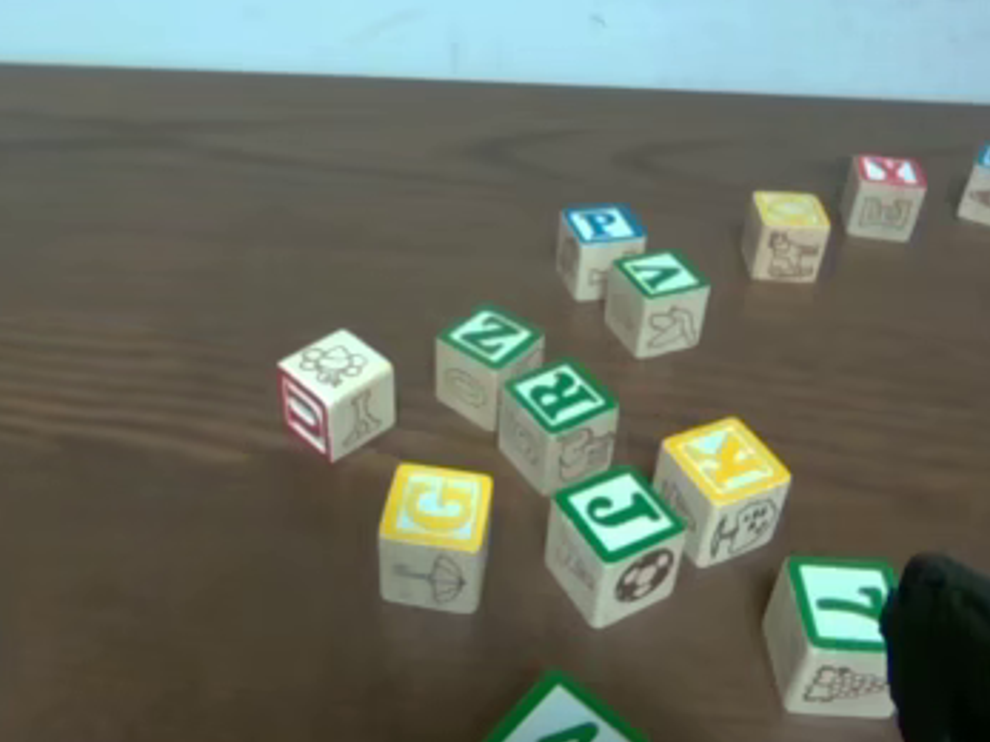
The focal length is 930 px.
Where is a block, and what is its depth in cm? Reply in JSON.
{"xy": [720, 472], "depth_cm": 28.6}
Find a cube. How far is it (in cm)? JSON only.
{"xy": [820, 623], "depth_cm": 24.2}
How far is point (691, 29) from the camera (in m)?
0.571
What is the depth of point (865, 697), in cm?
24.7
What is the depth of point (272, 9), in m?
0.587
